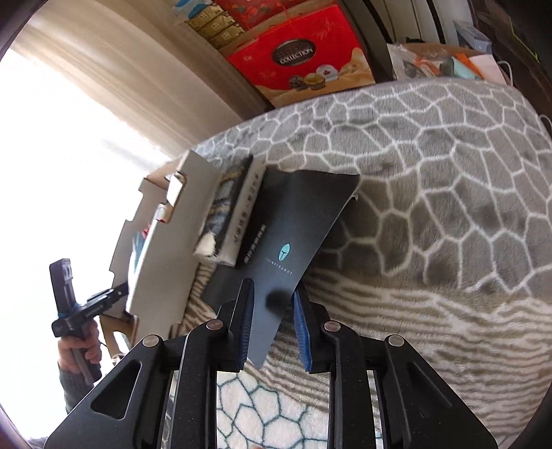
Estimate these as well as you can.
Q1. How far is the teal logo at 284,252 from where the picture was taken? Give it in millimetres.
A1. ~133 millimetres

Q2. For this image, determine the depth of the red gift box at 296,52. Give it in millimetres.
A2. ~384 millimetres

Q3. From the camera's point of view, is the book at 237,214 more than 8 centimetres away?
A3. Yes

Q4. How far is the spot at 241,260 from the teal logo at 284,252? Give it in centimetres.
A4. ~4.5 centimetres

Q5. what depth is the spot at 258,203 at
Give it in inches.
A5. ~6.9 inches

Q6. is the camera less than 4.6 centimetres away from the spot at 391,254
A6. No

